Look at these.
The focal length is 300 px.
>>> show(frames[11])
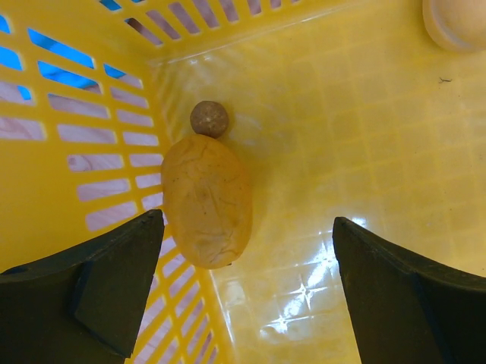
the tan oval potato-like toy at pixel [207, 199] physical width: 5.7 cm
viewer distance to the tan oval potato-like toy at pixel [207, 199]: 18.3 cm
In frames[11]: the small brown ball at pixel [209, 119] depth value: 21.3 cm
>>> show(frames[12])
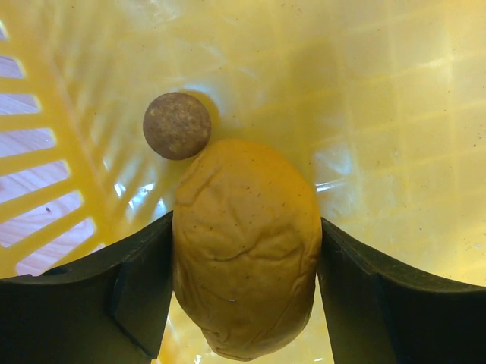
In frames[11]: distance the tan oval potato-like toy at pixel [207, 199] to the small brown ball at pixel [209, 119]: 6.3 cm
